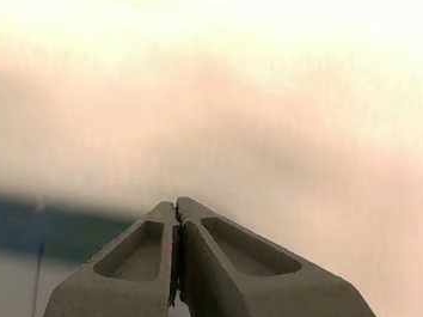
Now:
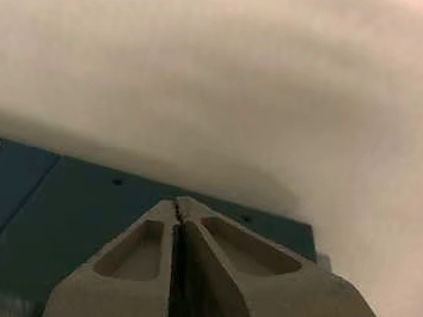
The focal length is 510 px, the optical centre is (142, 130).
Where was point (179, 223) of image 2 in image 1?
on the gripper
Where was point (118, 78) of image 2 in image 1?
hidden
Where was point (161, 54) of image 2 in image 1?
hidden
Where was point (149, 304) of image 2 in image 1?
on the gripper
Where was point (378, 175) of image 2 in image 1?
out of view
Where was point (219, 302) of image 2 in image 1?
on the gripper
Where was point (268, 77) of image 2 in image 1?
hidden
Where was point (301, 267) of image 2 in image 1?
on the gripper
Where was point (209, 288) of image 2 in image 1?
on the gripper
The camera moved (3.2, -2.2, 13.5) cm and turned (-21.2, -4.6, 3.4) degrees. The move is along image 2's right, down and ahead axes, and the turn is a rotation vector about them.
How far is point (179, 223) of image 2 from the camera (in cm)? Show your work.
In image 1: it moves with the camera, so can't triangulate
Estimated depth ≈ 12.2 cm
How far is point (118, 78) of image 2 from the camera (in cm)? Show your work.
In image 1: hidden, so can't triangulate
Estimated depth ≈ 18.7 cm
